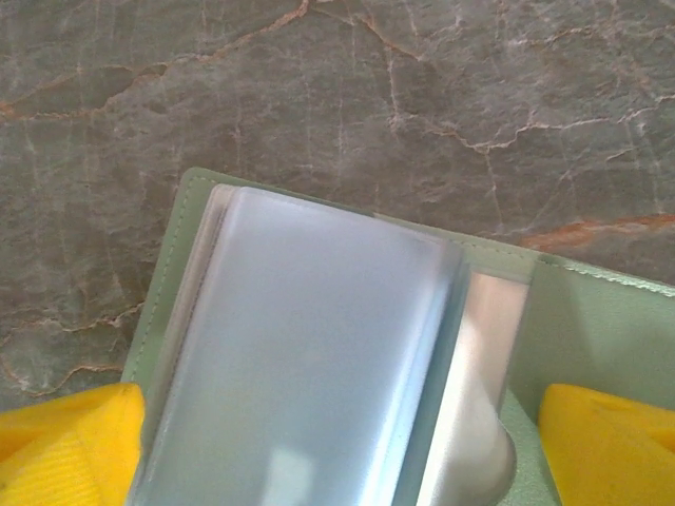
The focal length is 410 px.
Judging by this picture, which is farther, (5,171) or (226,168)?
(5,171)

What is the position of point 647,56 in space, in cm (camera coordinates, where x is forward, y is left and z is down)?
(10.8, -8.1, -5.1)

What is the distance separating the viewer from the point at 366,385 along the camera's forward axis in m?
0.096

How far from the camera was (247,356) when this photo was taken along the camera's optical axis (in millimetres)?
101

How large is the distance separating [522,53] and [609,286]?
6.8cm

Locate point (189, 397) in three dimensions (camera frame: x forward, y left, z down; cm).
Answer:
(10.2, 3.8, 3.7)

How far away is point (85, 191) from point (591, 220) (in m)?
0.158

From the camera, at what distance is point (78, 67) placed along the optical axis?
0.151 meters

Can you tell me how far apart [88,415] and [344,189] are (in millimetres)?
82

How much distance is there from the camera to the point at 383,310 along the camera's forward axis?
0.322 feet

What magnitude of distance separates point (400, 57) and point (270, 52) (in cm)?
4.3

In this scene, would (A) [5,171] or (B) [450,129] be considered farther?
(A) [5,171]

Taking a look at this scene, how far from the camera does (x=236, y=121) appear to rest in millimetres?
133

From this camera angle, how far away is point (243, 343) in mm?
102

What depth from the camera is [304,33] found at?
132 mm

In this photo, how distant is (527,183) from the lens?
0.110 meters

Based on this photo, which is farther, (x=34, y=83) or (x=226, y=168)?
(x=34, y=83)
